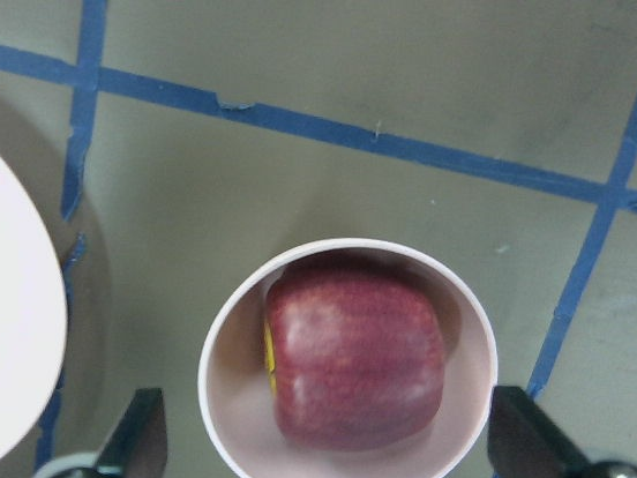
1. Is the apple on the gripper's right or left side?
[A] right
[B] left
[A]
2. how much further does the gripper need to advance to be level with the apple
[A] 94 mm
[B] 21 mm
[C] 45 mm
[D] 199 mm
[C]
